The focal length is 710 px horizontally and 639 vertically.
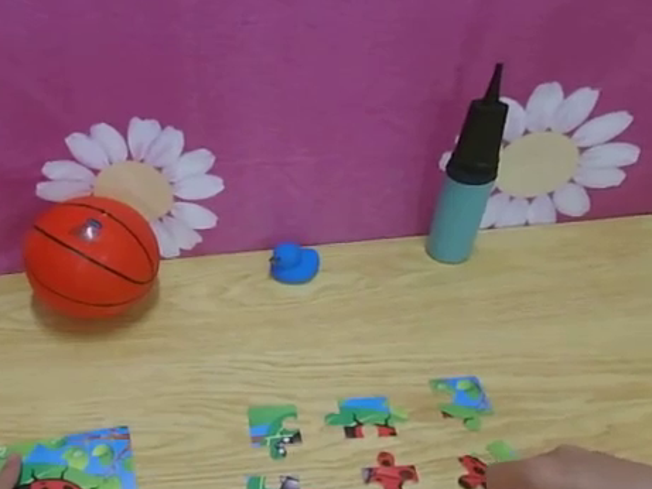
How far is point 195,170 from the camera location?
2.236 feet

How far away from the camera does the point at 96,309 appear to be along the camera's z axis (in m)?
0.640

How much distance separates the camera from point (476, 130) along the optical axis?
66.0 cm

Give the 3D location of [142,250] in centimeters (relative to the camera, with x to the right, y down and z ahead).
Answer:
(-16.8, 0.6, 63.5)

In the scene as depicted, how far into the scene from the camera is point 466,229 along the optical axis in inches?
28.86

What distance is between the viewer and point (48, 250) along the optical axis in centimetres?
61.3

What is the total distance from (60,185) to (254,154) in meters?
0.192

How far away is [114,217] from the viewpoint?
621mm

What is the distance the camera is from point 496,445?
1.973ft

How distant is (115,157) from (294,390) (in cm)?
29.5

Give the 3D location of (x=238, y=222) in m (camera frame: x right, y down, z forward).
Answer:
(-0.091, -0.026, 0.741)

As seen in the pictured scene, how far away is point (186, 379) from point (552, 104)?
1.443ft

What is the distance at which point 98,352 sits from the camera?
0.644m

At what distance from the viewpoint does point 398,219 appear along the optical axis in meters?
0.789

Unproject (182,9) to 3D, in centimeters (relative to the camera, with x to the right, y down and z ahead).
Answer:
(-11.7, -21.3, 57.4)

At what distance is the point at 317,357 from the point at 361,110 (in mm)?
259
